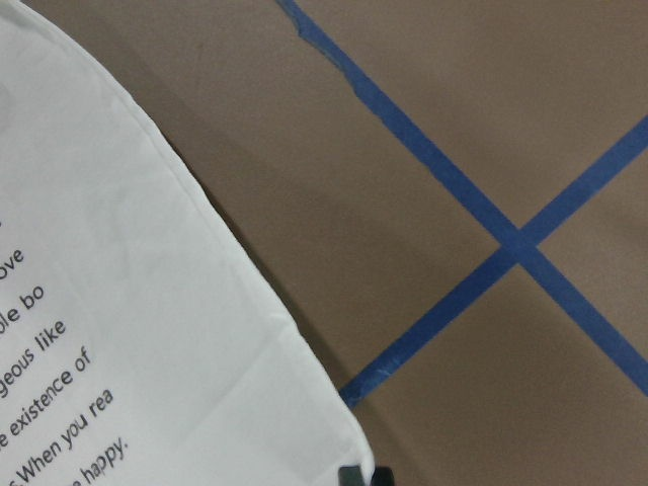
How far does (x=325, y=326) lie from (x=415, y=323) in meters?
0.042

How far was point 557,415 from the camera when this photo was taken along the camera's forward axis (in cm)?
20.1

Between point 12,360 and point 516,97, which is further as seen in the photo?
point 12,360

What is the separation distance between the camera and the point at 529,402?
203 millimetres

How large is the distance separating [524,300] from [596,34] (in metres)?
0.120

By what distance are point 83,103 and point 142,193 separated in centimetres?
6.0

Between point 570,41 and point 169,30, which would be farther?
point 169,30

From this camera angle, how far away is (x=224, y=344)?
0.211 meters

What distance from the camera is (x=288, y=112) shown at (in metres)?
0.226

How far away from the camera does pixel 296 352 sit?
0.198m

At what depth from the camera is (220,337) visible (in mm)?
212

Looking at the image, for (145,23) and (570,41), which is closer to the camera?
(570,41)

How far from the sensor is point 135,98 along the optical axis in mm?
241

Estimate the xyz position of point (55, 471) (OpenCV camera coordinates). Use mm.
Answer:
(-133, 114, 230)

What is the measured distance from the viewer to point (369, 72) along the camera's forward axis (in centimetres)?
22.0

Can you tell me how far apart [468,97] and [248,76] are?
10.5cm

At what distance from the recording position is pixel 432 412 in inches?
8.25

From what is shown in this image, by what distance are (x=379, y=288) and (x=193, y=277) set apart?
0.283 feet

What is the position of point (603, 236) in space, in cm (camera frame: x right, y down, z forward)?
(11.9, -0.2, 20.0)

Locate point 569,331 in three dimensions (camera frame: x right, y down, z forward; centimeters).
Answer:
(10.5, 3.9, 20.1)

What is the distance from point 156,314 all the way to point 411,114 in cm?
15.2
